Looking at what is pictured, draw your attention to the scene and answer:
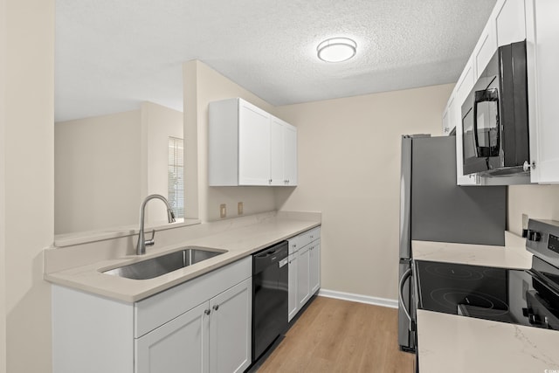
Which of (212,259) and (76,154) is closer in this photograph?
(212,259)

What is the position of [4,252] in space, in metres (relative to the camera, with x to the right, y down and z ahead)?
(-1.22, 0.29, 1.28)

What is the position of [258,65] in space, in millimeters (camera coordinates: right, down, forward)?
(-194, -1098, 2594)

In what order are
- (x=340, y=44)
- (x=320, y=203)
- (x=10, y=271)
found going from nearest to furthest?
(x=10, y=271)
(x=340, y=44)
(x=320, y=203)

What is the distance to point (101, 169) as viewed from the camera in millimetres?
4418

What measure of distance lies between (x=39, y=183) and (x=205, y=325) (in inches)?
43.2

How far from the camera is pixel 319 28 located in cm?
200

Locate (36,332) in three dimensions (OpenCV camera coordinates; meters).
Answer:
(-1.16, 0.70, 1.37)

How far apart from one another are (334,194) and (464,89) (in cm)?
180

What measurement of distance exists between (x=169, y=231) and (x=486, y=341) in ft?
6.36

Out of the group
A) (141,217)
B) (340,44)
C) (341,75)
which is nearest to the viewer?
(141,217)

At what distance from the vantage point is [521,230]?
186 centimetres

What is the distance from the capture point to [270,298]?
220cm

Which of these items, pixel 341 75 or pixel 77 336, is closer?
pixel 77 336

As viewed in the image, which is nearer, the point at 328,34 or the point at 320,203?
the point at 328,34

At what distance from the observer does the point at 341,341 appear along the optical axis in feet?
8.08

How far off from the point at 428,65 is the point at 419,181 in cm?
112

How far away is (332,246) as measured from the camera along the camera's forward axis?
352 cm

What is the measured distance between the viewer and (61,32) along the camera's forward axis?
206 cm

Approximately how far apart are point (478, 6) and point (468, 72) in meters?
0.38

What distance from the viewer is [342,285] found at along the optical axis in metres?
3.44

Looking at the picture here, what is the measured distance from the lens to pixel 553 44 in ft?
2.54

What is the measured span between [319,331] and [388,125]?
2.29m
